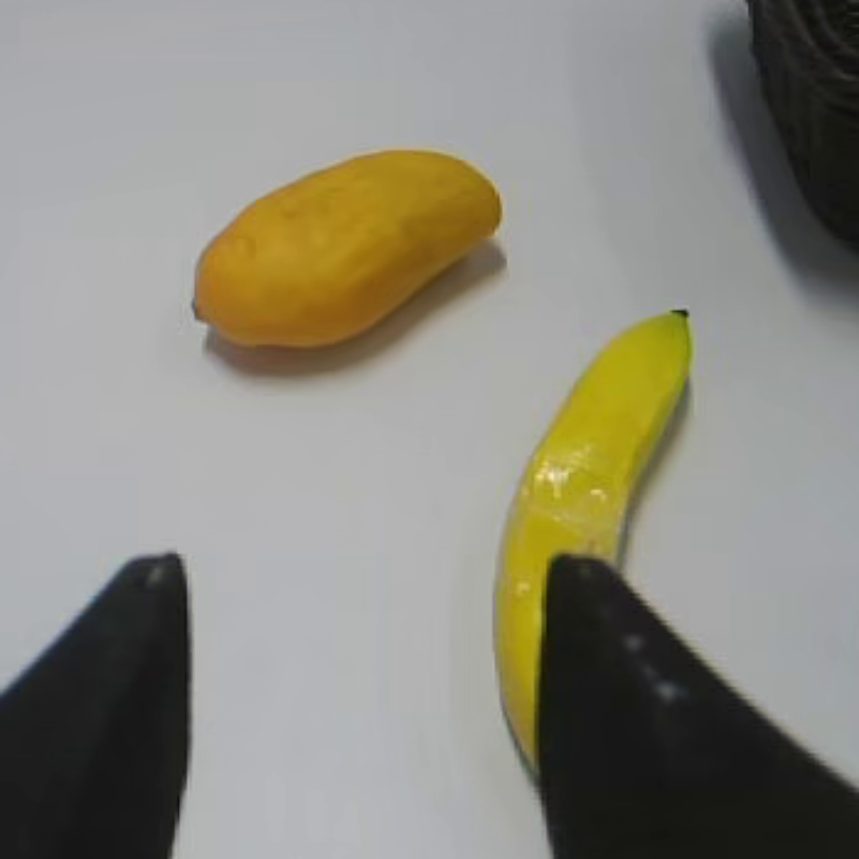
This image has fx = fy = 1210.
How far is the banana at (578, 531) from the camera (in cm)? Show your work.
Real size ≈ 3.5 cm
Opposite edges: (512, 505), (624, 550)
Size in pixels = √((624 - 512)² + (550 - 505)²) = 121 px
Depth = focal length × real size / size in pixels = 1210 × 3.5 / 121 = 35.0 cm
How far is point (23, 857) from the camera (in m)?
0.069
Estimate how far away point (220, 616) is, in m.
0.366
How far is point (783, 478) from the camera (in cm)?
39.3
